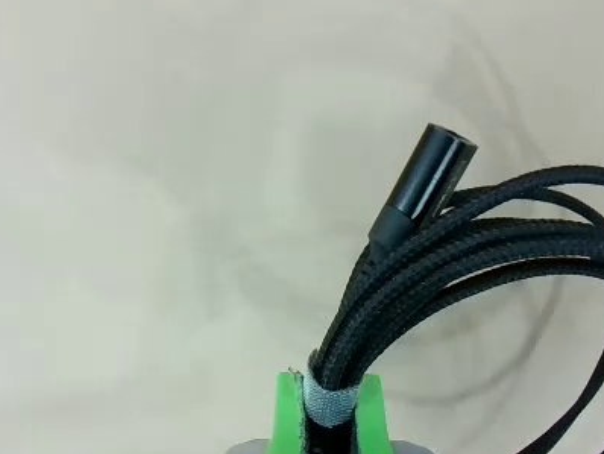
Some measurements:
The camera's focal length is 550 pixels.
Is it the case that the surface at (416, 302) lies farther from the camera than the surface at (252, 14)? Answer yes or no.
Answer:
No.
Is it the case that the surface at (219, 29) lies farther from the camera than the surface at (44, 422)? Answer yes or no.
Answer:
No.
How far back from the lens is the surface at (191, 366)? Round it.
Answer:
23cm.
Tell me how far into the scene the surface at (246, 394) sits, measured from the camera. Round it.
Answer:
23cm.
